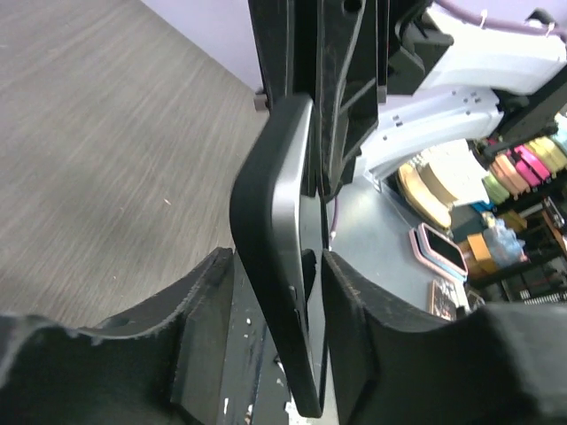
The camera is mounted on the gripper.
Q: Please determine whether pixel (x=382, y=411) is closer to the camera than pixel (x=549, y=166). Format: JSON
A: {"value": true}
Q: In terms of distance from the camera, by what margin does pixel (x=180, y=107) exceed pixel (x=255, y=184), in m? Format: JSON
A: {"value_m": 0.408}
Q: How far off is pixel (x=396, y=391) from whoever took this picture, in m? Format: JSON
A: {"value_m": 0.061}
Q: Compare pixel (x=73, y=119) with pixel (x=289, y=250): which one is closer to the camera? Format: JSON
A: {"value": "pixel (x=289, y=250)"}
